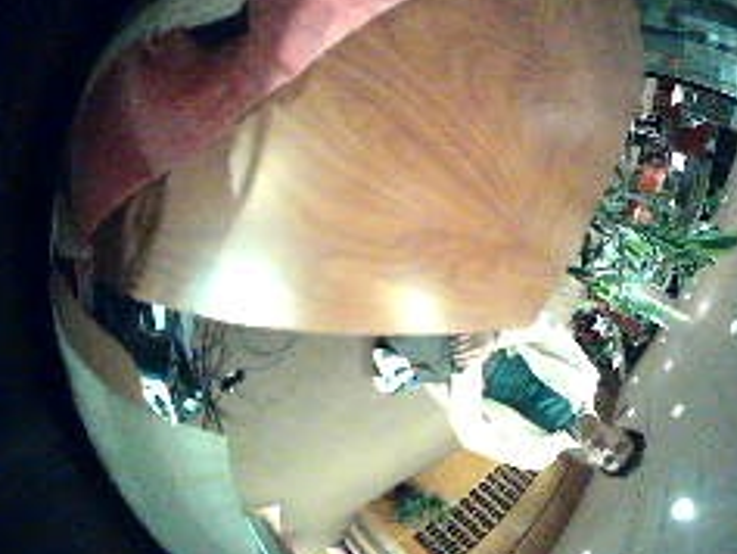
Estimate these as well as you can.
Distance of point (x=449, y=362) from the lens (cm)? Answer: roughly 60.8 centimetres
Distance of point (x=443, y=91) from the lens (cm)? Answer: roughly 9.3 centimetres
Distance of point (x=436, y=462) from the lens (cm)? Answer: roughly 352.2 centimetres
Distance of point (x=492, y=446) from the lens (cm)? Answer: roughly 60.1 centimetres
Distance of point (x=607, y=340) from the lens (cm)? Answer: roughly 385.0 centimetres
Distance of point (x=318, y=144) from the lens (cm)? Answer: roughly 9.2 centimetres
